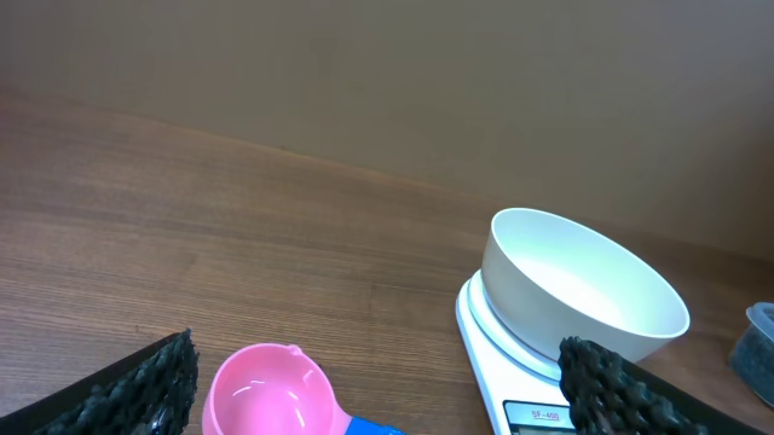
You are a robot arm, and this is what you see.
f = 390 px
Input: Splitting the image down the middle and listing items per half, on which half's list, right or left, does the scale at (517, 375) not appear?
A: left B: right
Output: A
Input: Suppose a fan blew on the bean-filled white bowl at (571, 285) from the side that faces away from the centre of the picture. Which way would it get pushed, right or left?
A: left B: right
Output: A
